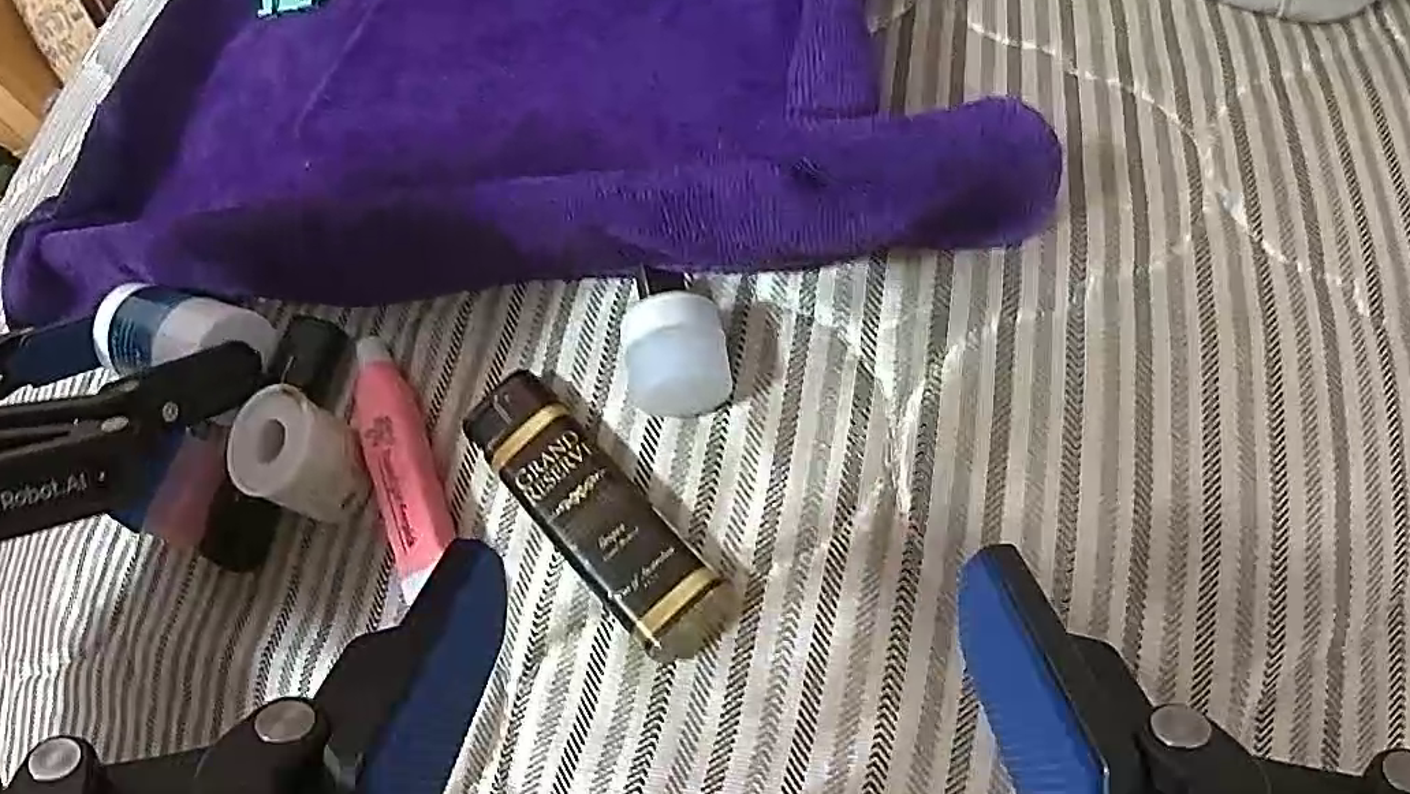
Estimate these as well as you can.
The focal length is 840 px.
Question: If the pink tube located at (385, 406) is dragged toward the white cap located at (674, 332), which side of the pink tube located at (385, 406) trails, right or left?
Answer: Left.

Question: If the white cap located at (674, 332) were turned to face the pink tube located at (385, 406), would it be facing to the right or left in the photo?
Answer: Left.

